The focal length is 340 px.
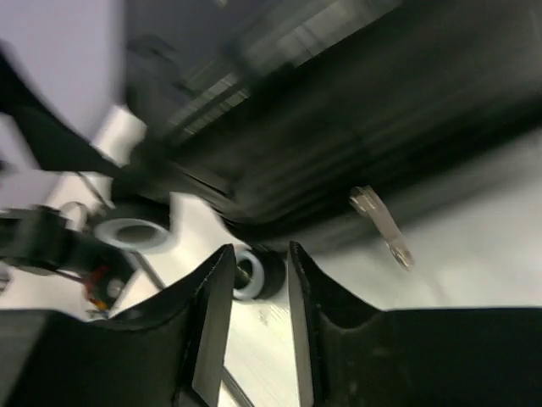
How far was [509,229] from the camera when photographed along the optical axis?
26.5 centimetres

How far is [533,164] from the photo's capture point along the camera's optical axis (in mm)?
269

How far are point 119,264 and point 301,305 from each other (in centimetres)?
50.2

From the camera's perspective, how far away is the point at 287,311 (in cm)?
34.9

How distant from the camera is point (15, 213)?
436 mm

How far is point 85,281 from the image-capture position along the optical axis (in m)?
0.519

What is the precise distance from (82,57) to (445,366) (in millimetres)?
791

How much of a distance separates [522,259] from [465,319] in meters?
0.286

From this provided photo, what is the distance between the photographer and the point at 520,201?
0.875 ft

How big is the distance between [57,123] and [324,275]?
0.246m

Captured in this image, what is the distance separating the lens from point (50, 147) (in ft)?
0.857

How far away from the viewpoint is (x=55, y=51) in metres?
0.617

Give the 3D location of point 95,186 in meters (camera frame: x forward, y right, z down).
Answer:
(0.640, -0.336, -0.041)

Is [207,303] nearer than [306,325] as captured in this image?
No

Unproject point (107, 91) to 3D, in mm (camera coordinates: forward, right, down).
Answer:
(704, -345, -247)

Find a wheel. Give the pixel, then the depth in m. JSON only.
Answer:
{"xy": [258, 271], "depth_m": 0.316}

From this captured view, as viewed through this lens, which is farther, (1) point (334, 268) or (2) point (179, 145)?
(1) point (334, 268)

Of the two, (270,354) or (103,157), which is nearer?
(103,157)
